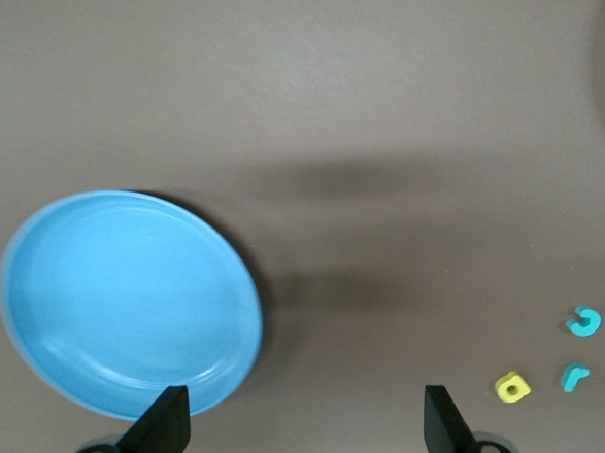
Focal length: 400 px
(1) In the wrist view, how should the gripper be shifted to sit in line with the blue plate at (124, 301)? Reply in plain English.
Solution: 0.162 metres left and 0.000 metres up, roughly.
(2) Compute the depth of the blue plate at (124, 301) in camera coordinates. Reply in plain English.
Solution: I'd say 0.327 metres.
